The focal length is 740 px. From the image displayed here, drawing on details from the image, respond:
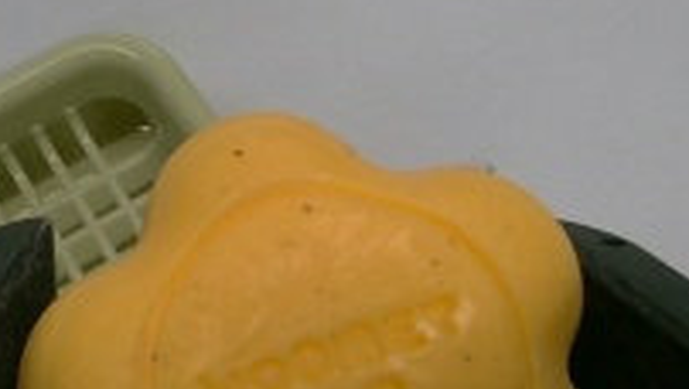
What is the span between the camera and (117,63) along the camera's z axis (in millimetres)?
158

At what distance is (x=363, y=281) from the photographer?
70 mm

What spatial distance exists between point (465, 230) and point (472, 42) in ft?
0.474

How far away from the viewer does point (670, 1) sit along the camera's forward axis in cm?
22.5

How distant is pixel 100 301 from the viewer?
0.070 m

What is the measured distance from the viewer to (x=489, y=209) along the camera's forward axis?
0.257 feet

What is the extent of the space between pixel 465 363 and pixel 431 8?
0.518ft

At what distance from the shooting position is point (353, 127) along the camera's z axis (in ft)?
0.639

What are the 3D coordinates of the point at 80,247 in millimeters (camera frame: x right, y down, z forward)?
(-58, 12, 156)

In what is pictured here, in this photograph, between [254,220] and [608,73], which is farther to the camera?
[608,73]

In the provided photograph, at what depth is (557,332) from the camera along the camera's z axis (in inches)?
3.08

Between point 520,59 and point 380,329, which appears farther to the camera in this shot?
point 520,59

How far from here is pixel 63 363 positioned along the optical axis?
67 mm

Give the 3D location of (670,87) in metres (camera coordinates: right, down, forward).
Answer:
(0.084, -0.028, 0.214)

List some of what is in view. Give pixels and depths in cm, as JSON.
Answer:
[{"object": "soap dish", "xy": [1, 165], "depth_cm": 15.7}]

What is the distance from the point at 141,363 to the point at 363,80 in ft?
0.473

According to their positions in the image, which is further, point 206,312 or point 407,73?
point 407,73

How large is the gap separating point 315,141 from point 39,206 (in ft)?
0.335
